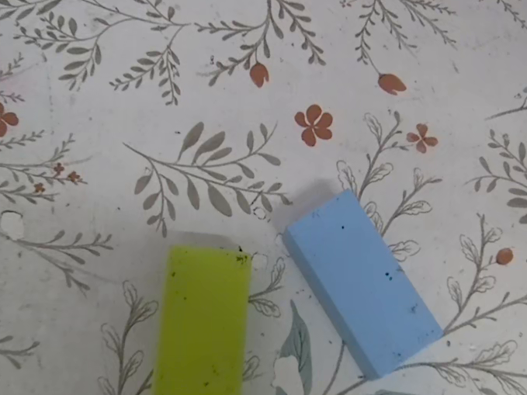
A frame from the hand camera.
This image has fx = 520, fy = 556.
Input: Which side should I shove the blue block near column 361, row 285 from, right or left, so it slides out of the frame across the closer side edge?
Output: left
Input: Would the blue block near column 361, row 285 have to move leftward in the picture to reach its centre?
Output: yes
